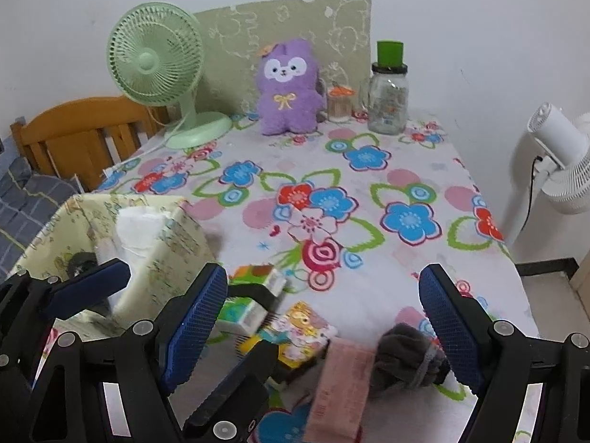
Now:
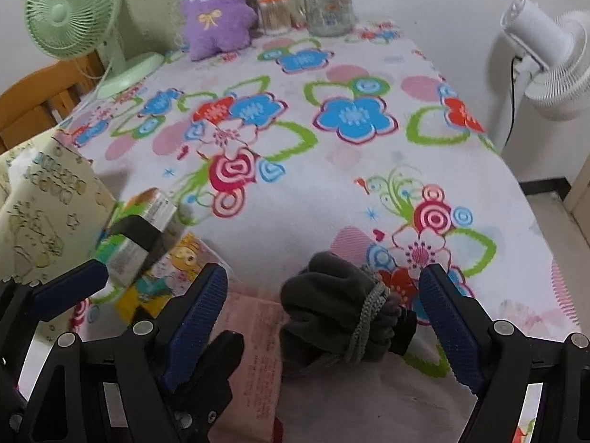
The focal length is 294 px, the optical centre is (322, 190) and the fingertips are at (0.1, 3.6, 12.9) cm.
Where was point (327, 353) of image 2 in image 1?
[400, 381]
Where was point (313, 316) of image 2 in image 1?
[397, 359]
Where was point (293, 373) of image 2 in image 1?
[375, 394]
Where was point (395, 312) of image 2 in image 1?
[441, 358]
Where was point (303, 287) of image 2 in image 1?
[392, 343]
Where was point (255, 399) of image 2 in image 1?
[350, 410]
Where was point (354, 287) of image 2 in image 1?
[420, 344]
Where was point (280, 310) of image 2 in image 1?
[371, 356]
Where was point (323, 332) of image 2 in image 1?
[401, 369]
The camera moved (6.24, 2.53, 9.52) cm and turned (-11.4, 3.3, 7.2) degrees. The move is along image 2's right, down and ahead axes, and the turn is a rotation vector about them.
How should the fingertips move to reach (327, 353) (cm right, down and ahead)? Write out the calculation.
Match in image 1: (400, 381)
Lens distortion: too large to triangulate
Depth by eye ≈ 12.3 cm
Right of the camera ≈ 0.3 cm
Down from the camera ≈ 7.7 cm
Offset = (right, down, depth) − fingertips = (0.3, 7.7, 12.3) − (0.1, 3.6, 12.9) = (0.2, 4.1, -0.6) cm
If I closed now, would that point be between the fingertips? no
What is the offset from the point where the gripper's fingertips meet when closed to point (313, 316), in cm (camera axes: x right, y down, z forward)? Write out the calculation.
Match in image 1: (397, 359)
Lens distortion: too large to triangulate
Depth by eye ≈ 12.3 cm
Right of the camera ≈ -0.4 cm
Down from the camera ≈ 5.6 cm
Offset = (right, down, depth) − fingertips = (-0.4, 5.6, 12.3) − (0.1, 3.6, 12.9) = (-0.5, 2.0, -0.6) cm
If I closed now, would that point be between the fingertips? maybe
